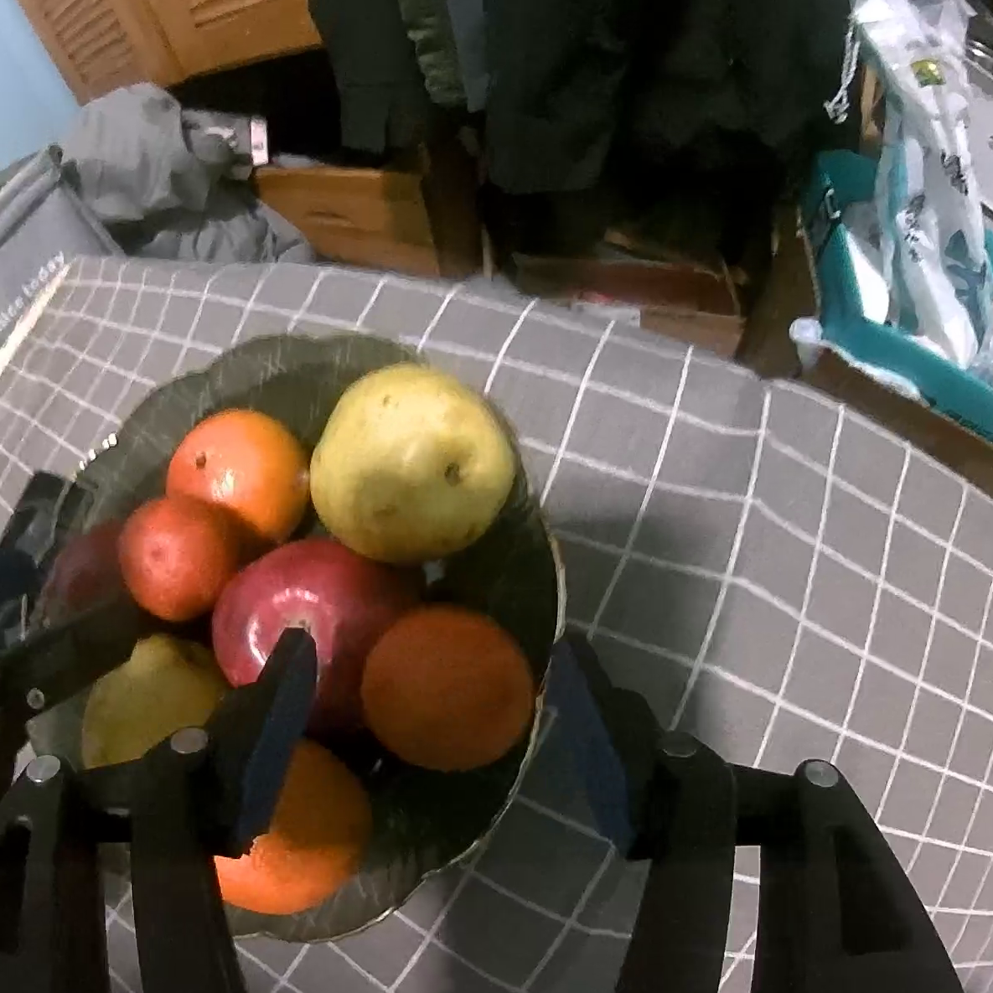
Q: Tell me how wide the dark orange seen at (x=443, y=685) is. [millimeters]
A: 46 mm wide.
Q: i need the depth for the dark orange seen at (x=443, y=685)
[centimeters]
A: Depth: 12.2 cm.
